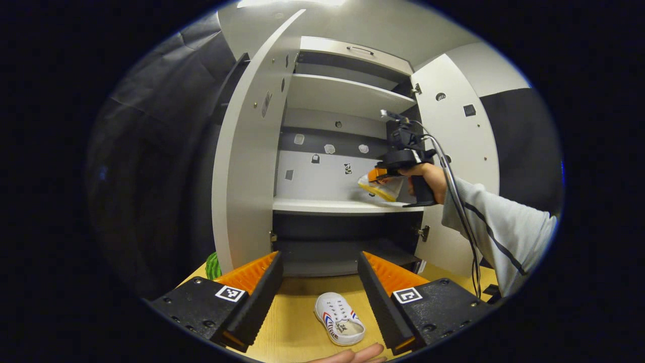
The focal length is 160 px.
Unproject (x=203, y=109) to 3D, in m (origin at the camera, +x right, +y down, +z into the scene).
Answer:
(-0.580, -0.412, 0.544)

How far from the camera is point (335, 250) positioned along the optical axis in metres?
0.542

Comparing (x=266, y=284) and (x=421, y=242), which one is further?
(x=421, y=242)

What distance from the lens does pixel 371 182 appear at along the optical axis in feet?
1.438

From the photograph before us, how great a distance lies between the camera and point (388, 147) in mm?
715

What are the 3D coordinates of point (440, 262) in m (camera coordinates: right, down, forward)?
(0.334, 0.256, 0.308)

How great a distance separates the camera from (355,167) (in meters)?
0.687

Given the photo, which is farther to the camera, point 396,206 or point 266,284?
point 396,206

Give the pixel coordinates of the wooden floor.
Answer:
(292,327)

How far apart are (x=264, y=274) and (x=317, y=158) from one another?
1.945 ft

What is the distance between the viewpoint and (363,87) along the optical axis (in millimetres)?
445

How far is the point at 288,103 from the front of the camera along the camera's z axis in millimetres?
597

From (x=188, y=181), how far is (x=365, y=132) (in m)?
0.862

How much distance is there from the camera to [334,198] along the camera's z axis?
67.2 cm

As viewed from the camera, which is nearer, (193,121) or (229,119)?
(229,119)

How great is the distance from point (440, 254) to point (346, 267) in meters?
0.282

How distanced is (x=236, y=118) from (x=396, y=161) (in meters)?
0.281

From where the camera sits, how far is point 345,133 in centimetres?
67.7

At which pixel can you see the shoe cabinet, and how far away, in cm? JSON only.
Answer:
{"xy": [347, 152], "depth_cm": 68.0}
